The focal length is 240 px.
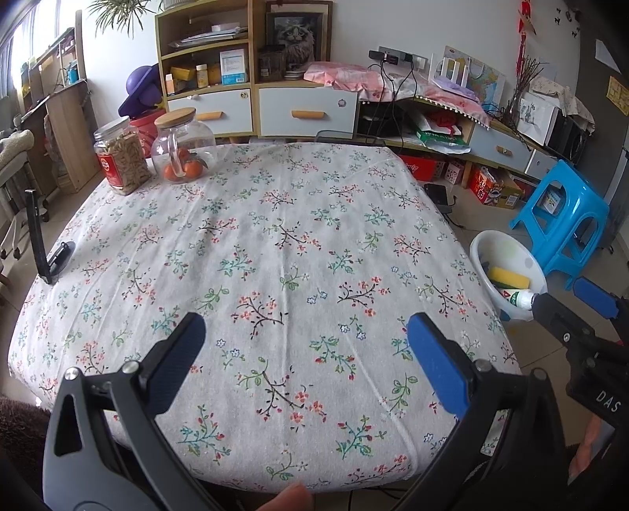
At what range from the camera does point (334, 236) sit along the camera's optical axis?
0.33 meters

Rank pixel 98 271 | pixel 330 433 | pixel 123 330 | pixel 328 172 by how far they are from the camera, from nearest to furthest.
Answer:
pixel 330 433
pixel 123 330
pixel 98 271
pixel 328 172

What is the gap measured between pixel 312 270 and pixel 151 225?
26.3 centimetres

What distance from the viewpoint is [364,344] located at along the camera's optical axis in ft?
0.72

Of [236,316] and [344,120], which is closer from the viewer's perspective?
[236,316]

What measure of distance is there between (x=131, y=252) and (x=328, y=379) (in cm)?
31.3

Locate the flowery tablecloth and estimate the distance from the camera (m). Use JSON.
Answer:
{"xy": [275, 243], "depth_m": 0.313}

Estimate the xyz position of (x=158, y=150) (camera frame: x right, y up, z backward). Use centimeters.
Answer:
(-27.1, 17.8, -36.0)

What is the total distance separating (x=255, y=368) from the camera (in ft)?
0.66

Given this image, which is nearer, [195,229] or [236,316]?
[236,316]

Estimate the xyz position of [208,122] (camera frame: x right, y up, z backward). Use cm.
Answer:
(-39.5, 51.1, -83.7)

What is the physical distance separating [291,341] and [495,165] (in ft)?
4.27

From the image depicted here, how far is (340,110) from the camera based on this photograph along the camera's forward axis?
0.80m

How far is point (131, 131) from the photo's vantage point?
0.36 meters

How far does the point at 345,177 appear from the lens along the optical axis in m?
0.43

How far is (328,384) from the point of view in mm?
192

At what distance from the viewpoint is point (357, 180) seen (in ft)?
1.40

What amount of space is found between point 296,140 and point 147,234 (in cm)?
79.2
